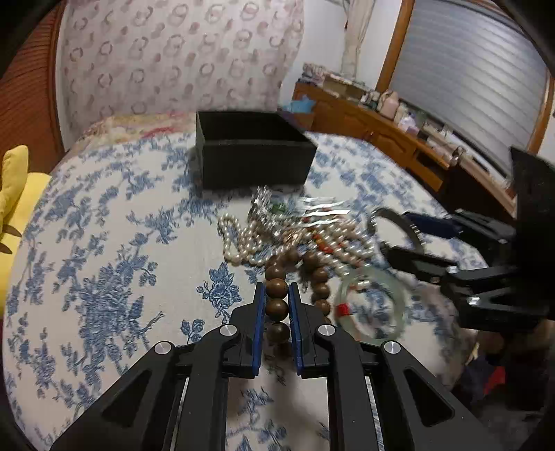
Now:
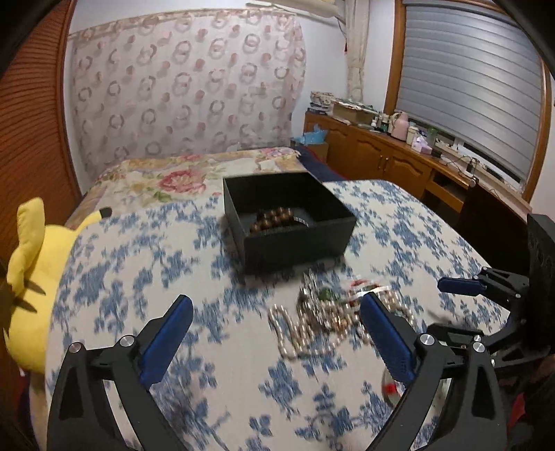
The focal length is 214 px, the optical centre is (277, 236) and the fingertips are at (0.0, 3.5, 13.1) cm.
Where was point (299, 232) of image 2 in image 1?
[256, 148]
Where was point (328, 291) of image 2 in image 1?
[280, 206]
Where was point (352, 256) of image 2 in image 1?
[312, 187]
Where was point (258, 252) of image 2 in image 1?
[215, 163]
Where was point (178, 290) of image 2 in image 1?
[139, 201]
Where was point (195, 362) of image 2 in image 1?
[140, 260]
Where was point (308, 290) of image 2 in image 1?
[260, 201]
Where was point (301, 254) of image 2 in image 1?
[259, 174]
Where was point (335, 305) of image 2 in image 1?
[286, 218]
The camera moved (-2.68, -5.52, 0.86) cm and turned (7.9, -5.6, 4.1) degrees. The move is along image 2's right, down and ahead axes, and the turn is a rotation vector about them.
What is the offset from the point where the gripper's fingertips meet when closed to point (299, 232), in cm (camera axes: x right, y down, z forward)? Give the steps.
In image 1: (256, 148)
Lens distortion: too large to triangulate
Estimated depth: about 20.2 cm
Right of the camera = (x - centre x) * depth / focal length = (299 - 277) * 20.2 / 214 = 2.1 cm
Down from the camera = (y - centre y) * depth / focal length = (232 - 236) * 20.2 / 214 = -0.4 cm
From the fingertips = (right, down, depth) - fingertips = (2.1, -0.4, 20.2) - (0.0, 3.5, 13.1) = (2.1, -3.9, 7.1) cm
Between the fingers? no
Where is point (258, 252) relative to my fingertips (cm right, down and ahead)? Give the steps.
In image 1: (215, 163)
Lens distortion: too large to triangulate
Estimated depth: about 20.0 cm
Right of the camera = (x - centre x) * depth / focal length = (258 - 277) * 20.0 / 214 = -1.8 cm
Down from the camera = (y - centre y) * depth / focal length = (252 - 236) * 20.0 / 214 = 1.5 cm
From the fingertips = (right, down, depth) - fingertips = (-1.8, 1.5, 20.0) - (0.0, 3.5, 13.1) = (-1.8, -2.0, 6.9) cm
Between the fingers? no
